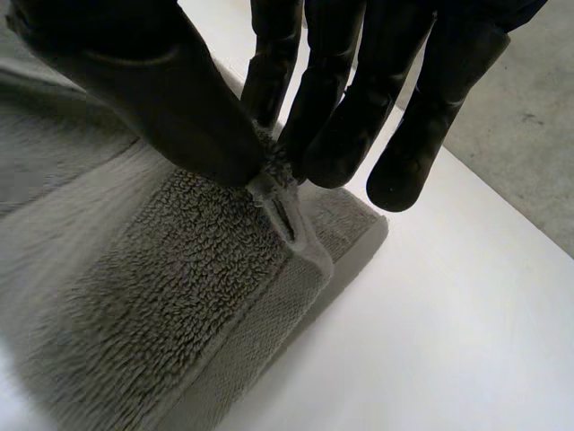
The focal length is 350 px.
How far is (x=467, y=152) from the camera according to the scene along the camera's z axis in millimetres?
564

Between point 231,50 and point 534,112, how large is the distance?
0.430m

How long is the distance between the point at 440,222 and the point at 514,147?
0.209 m

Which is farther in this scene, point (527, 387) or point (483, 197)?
point (483, 197)

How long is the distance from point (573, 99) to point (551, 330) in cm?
30.8

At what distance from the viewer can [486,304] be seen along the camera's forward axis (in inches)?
14.93

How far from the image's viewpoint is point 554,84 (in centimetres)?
47.4

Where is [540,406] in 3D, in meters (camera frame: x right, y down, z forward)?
(0.222, 0.168, 0.304)

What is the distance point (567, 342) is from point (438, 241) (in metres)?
0.170

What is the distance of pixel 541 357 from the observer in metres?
0.347

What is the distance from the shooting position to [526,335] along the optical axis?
36.6cm

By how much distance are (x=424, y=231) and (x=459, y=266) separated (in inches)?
2.16

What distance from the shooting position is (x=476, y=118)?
0.541 meters

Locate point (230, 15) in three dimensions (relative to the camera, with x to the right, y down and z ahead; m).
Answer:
(-0.079, -0.290, 0.517)

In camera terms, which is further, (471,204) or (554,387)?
(471,204)

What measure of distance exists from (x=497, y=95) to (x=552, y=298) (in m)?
0.290

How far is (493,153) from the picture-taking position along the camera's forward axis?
544 millimetres

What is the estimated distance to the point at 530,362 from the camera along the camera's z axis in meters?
0.339

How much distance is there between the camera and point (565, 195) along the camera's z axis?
0.510 m

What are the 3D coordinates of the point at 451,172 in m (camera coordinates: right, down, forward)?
(0.252, -0.060, 0.530)

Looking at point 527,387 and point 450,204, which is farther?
point 450,204
